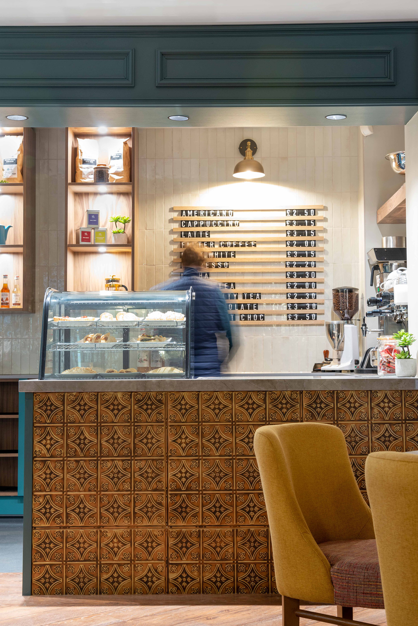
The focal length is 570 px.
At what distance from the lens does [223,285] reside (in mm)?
5301

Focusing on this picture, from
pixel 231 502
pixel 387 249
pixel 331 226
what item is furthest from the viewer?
pixel 331 226

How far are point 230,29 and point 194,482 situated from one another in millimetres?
2268

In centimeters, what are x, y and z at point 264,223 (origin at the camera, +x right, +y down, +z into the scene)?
(52, -84, 536)

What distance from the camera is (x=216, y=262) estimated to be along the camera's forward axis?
5316 millimetres

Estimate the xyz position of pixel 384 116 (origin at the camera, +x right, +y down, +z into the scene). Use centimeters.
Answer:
(94, -105, 305)

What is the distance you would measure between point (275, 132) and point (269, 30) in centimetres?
255

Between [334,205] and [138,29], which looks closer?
[138,29]

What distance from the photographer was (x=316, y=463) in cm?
208

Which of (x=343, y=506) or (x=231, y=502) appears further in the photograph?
(x=231, y=502)

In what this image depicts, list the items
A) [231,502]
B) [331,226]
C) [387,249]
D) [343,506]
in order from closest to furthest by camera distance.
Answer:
[343,506] → [231,502] → [387,249] → [331,226]

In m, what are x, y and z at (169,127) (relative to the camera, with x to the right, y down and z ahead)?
(-0.23, -1.08, 3.31)

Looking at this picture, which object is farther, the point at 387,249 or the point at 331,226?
the point at 331,226

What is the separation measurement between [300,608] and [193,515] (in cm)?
66

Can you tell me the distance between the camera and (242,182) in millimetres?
5375

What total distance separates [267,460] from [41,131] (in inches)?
178

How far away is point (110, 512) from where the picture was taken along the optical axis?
2717 millimetres

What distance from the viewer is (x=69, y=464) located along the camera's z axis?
2.74 meters

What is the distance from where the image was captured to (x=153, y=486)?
8.94 feet

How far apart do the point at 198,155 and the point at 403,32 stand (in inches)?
107

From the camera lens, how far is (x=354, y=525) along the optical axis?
2076 mm

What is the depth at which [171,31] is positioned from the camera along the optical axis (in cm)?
292

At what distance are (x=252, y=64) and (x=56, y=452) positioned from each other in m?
2.17
